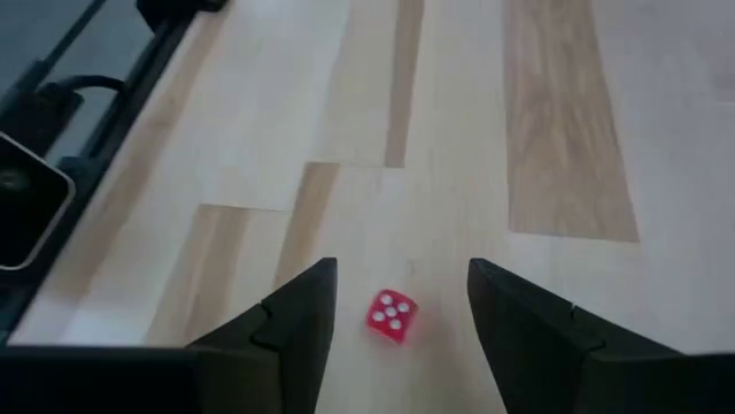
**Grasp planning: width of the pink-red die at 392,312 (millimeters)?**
15 millimeters

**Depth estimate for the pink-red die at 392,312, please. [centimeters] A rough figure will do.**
13 centimeters

